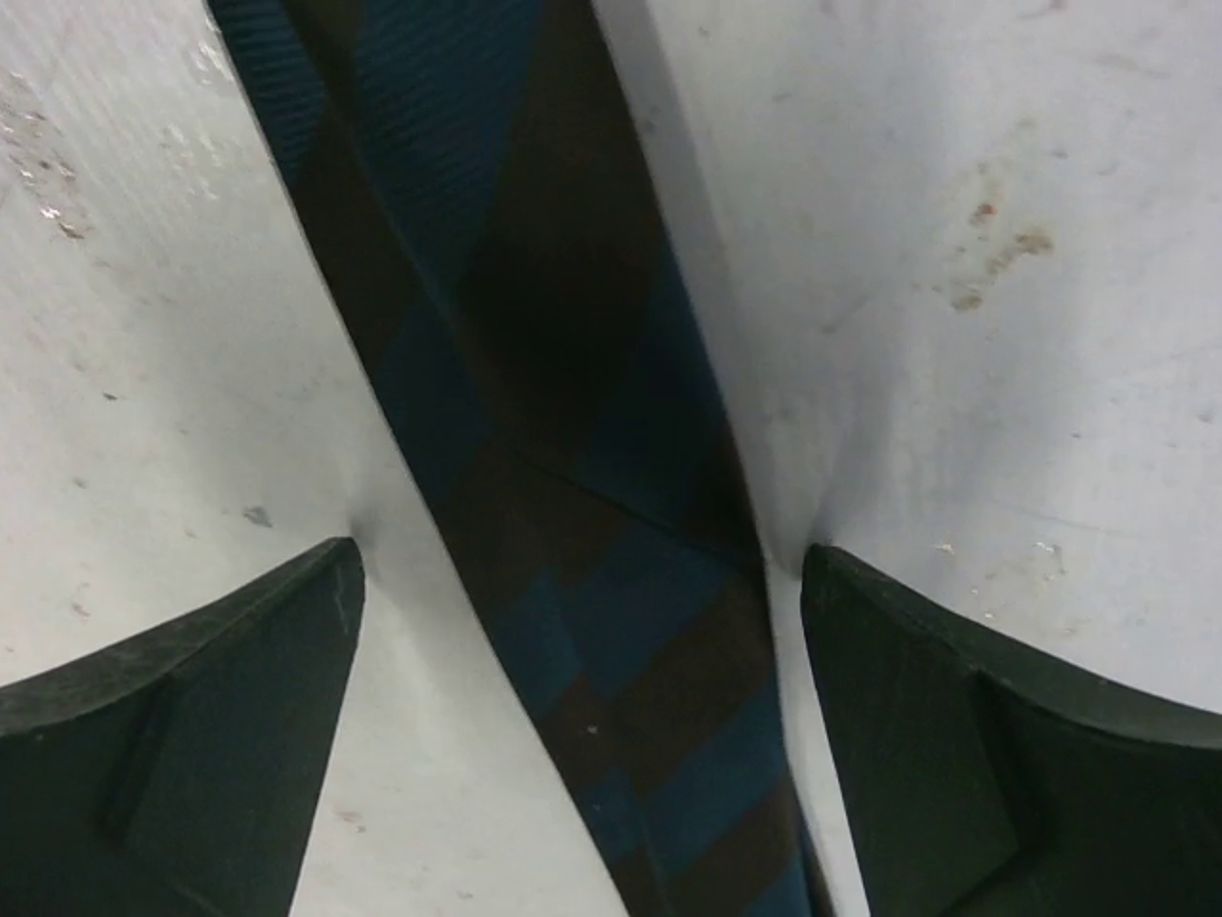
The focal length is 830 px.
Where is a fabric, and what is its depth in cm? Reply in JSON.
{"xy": [453, 144], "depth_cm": 10.6}
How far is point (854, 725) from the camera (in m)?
0.120
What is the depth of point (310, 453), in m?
0.141
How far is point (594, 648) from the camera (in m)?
0.156
